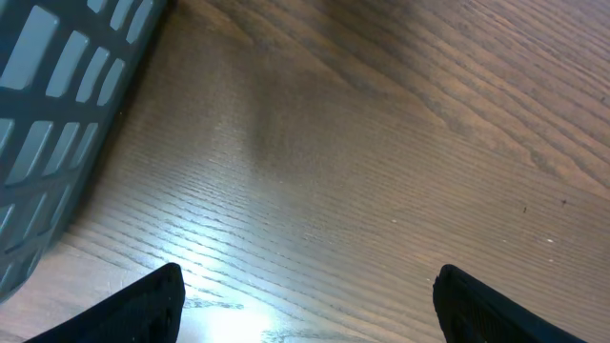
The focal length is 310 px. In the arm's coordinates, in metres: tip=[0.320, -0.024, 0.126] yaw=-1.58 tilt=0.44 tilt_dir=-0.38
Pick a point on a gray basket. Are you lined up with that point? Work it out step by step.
Gray basket: pixel (72, 41)
Going straight down, the gripper lands at: (274, 207)
Offset right in the image ~ -0.082 m
Offset up in the image ~ 0.080 m
Image right, in the arm's axes = (cos(yaw), sin(yaw)) = (cos(-1.58), sin(-1.58)) = (-0.009, -1.000)
Image up, in the arm's axes = (-sin(yaw), cos(yaw)) = (1.000, -0.009)
Move = offset right * image right + offset up * image up = -0.082 * (-0.009, -1.000) + 0.080 * (1.000, -0.009) = (0.081, 0.081) m
Goal = tip + move = (0.320, -0.024) + (0.081, 0.081) = (0.401, 0.057) m
Length of the move = sqrt(0.081**2 + 0.081**2) = 0.115 m
Lined up (within 0.02 m)? 0.115 >= 0.02, so no
